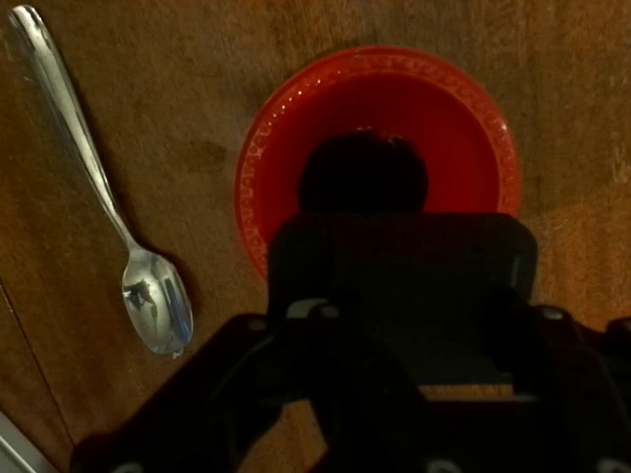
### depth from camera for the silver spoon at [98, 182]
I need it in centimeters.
Its depth is about 27.9 centimeters.

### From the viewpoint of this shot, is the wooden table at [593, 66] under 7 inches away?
No.

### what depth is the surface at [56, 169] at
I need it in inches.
About 11.2 inches from the camera.

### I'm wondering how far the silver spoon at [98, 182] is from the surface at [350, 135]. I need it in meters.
I'd say 0.149 meters.

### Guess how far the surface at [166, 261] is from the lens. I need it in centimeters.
Somewhere near 29.7 centimeters.

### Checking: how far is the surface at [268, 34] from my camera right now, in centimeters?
Its depth is about 27.2 centimeters.

